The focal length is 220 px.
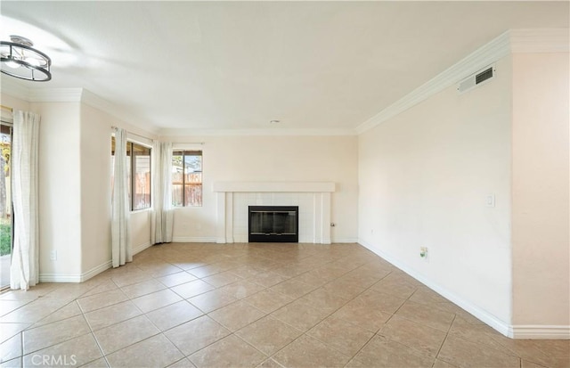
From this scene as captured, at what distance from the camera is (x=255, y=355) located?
1.66 m

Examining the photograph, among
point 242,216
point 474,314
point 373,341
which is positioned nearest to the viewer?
point 373,341

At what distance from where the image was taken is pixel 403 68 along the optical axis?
90.2 inches

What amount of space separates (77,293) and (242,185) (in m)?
2.97

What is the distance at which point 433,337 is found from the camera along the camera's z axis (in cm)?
188

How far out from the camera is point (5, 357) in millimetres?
1643

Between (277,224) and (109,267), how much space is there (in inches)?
119

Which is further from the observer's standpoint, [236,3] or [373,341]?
[373,341]

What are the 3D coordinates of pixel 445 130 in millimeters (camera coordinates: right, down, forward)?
(1815, -603, 2500)

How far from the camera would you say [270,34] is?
174 cm

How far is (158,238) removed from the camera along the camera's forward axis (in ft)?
15.5

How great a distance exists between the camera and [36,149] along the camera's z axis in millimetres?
2771

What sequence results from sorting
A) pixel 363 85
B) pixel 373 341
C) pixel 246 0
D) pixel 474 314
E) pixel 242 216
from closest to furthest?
pixel 246 0
pixel 373 341
pixel 474 314
pixel 363 85
pixel 242 216

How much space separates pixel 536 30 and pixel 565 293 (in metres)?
2.15

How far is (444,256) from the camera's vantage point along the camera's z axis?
2535 millimetres

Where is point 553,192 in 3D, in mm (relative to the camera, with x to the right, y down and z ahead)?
(2212, 66, 1824)

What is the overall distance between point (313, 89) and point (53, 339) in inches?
138

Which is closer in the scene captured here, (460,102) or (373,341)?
(373,341)

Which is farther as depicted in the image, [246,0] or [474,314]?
[474,314]

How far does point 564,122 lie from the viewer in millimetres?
1826

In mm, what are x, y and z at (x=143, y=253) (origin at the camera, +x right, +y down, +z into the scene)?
(-2649, 1304, 4156)

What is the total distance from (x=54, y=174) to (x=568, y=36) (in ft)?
18.0

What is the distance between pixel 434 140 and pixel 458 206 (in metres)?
0.83
